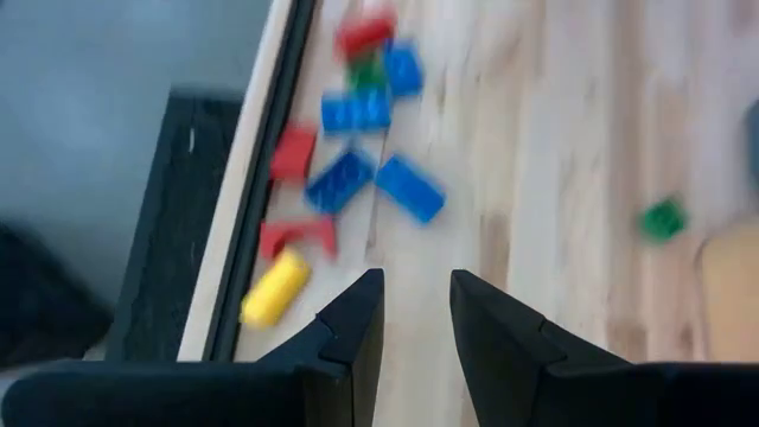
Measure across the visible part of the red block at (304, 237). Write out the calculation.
Real size ≈ 6.2 cm
Endpoints: (259, 238), (334, 237)
Apparent size = sqrt((334 - 259)^2 + (238 - 237)^2) = 75 px
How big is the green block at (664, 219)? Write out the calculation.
Real size ≈ 3.9 cm
Endpoints: (645, 234), (680, 207)
Apparent size = sqrt((680 - 645)^2 + (234 - 207)^2) = 44 px
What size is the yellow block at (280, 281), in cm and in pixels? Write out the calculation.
Real size ≈ 6.5 cm
Endpoints: (249, 324), (299, 257)
Apparent size = sqrt((299 - 249)^2 + (324 - 257)^2) = 84 px
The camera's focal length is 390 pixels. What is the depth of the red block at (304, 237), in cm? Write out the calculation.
Depth = focal length * real size / apparent size = 390 * 6.2 / 75 = 32.2 cm
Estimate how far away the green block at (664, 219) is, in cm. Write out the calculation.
Depth = focal length * real size / apparent size = 390 * 3.9 / 44 = 34.6 cm
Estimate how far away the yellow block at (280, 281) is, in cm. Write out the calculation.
Depth = focal length * real size / apparent size = 390 * 6.5 / 84 = 30.2 cm
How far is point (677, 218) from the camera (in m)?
0.345
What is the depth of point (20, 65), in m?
1.291
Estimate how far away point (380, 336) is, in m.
0.085
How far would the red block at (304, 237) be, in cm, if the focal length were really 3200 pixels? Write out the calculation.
Depth = focal length * real size / apparent size = 3200 * 6.2 / 75 = 264.5 cm
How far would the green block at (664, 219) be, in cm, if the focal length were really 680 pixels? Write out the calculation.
Depth = focal length * real size / apparent size = 680 * 3.9 / 44 = 60.3 cm
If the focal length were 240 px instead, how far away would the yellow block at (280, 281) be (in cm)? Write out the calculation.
Depth = focal length * real size / apparent size = 240 * 6.5 / 84 = 18.6 cm
